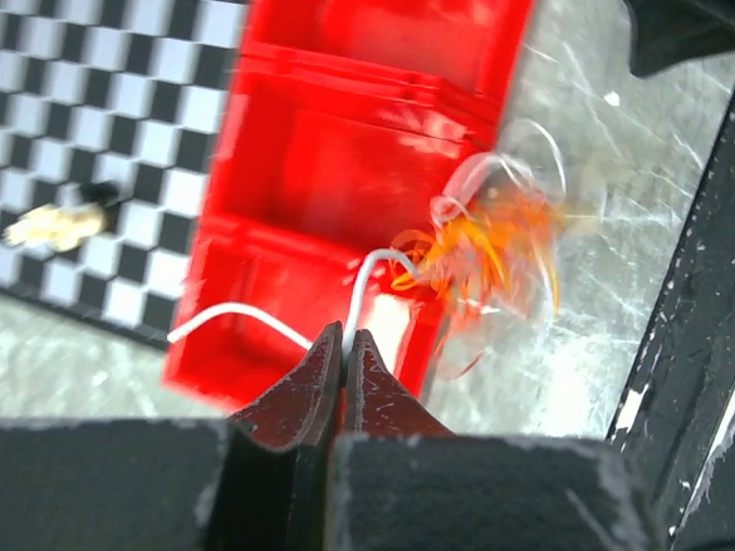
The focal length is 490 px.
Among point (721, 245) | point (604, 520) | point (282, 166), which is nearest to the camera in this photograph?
point (604, 520)

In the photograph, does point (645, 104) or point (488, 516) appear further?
point (645, 104)

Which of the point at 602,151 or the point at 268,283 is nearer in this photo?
the point at 602,151

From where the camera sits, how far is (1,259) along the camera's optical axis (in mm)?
468

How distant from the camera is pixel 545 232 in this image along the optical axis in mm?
364

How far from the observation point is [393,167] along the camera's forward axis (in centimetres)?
38.8

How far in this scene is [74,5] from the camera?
44.0 cm

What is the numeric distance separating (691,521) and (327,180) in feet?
1.209

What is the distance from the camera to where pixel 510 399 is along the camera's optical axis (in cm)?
37.4

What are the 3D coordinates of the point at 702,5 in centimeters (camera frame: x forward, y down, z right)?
(23.1, -12.9, 16.0)

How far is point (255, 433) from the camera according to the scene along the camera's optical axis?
7.0cm

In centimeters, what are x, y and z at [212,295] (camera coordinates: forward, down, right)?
(37.1, 1.5, -11.6)

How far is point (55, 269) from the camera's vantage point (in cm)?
45.2

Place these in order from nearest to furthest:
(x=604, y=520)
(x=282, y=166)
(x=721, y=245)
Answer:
(x=604, y=520), (x=721, y=245), (x=282, y=166)

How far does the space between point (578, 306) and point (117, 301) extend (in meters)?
0.386

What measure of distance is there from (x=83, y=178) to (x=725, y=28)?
47.9cm

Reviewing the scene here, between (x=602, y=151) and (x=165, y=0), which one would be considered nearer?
(x=602, y=151)

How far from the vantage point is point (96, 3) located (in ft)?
1.426

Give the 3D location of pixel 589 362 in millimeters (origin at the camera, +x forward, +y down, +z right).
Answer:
(359, 64, 164)

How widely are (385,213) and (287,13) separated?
0.164 metres

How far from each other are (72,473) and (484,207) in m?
0.363

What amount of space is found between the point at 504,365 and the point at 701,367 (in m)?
0.135

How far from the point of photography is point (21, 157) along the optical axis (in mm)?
459
